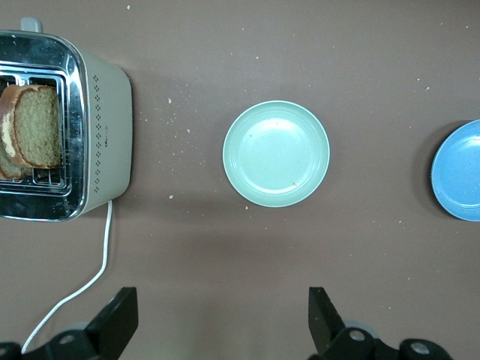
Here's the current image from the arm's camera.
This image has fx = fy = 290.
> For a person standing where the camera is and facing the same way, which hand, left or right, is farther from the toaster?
right
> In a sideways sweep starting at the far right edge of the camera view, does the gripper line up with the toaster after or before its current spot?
after
